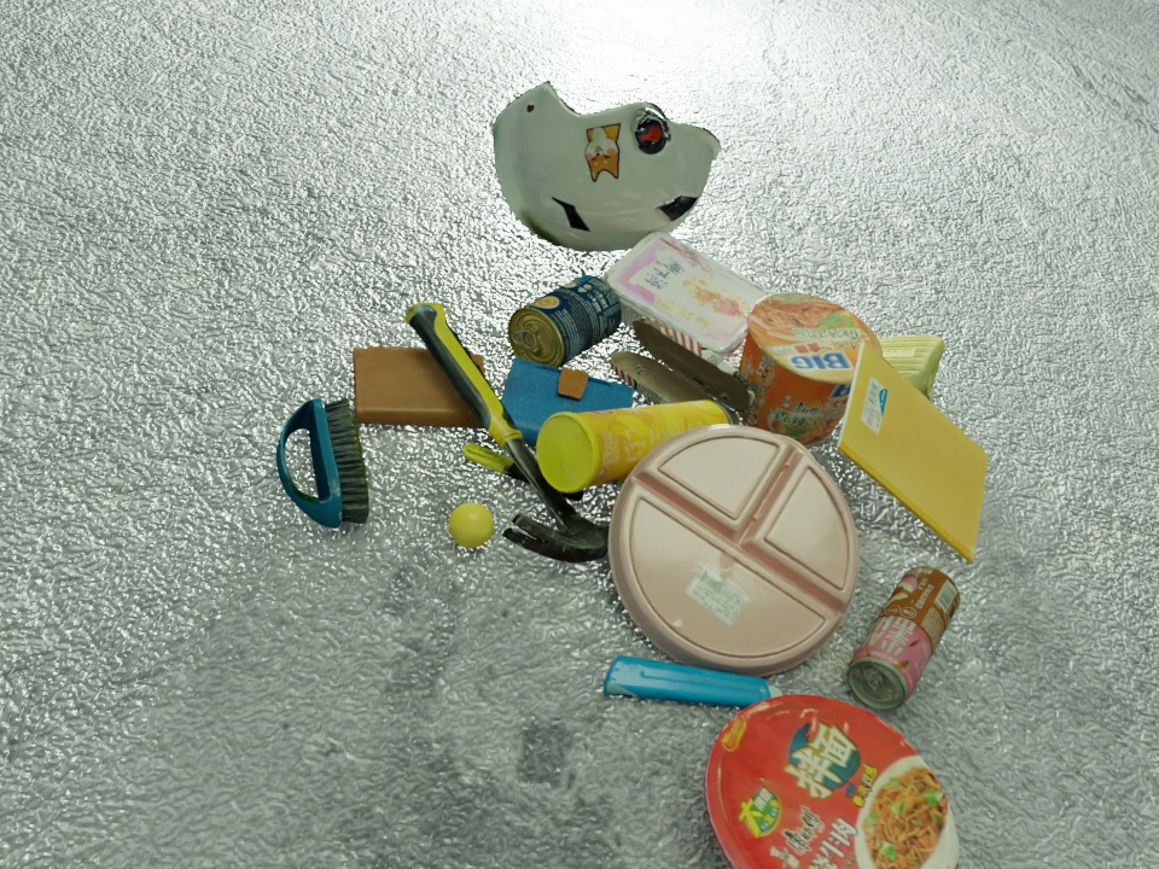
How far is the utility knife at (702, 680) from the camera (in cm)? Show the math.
Opposite edges: (606, 674), (779, 691)
Physical span across the line of sight ≈ 14.5 cm
Span in the image = √((779 - 606)² + (691 - 674)²) = 174 px
Focal length ≈ 1110 px
Distance from the camera = focal length · physical span / span in the image = 1110 · 14.5 / 174 = 92.5 cm
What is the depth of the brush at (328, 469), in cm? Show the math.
Opposite edges: (313, 398), (335, 528)
Physical span across the line of sight ≈ 11.6 cm
Span in the image = √((335 - 313)² + (528 - 398)²) = 132 px
Distance from the camera = focal length · physical span / span in the image = 1110 · 11.6 / 132 = 97.5 cm
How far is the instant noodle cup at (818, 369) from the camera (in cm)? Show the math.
Opposite edges: (807, 294), (807, 446)
Physical span across the line of sight ≈ 16.5 cm
Span in the image = 446 - 294 = 152 px
Distance from the camera = focal length · physical span / span in the image = 1110 · 16.5 / 152 = 120.5 cm
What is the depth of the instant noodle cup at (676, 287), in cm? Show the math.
Opposite edges: (618, 260), (744, 337)
Physical span across the line of sight ≈ 17.0 cm
Span in the image = √((744 - 618)² + (337 - 260)²) = 148 px
Distance from the camera = focal length · physical span / span in the image = 1110 · 17.0 / 148 = 127.5 cm
